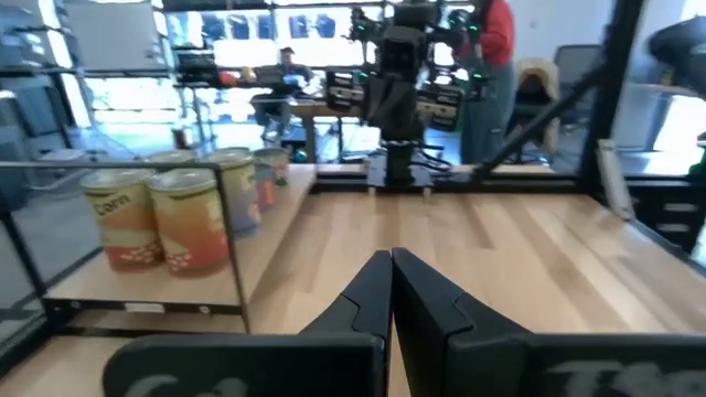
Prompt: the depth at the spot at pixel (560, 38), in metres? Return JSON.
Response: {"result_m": 3.638}

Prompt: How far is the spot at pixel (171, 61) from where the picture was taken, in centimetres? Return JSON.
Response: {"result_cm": 348.0}

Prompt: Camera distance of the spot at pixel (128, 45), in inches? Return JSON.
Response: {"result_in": 134.5}

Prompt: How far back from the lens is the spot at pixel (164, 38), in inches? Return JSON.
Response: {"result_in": 133.7}

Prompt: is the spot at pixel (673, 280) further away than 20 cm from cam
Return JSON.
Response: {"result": true}

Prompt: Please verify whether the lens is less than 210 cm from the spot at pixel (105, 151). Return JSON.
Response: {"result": false}

